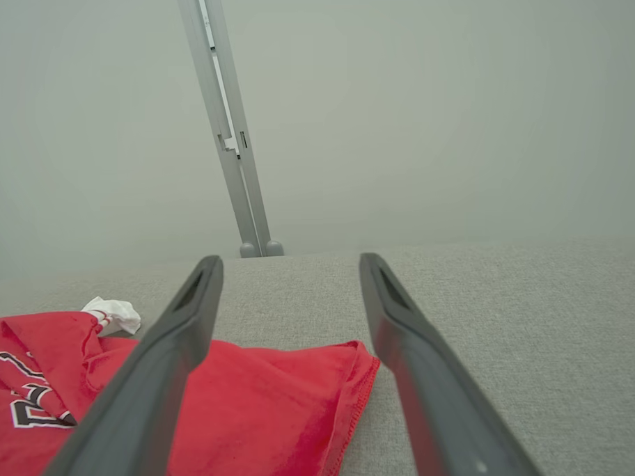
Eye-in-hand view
Question: Looking at this photo, what's the depth of pixel <563, 347>?
Answer: Approximately 27.9 cm.

Question: Need depth of pixel <112, 223> from the camera.
Answer: Approximately 83.2 cm.

Question: distance from camera to pixel <17, 435>?
Answer: Approximately 19.7 cm.

Question: How far back from the lens is pixel <573, 104>?
Answer: Approximately 65.5 cm.

Question: Distance of pixel <271, 93> from the lens?
Answer: Approximately 67.6 cm.

Question: Estimate the camera's range to pixel <582, 262>.
Answer: Approximately 38.6 cm.

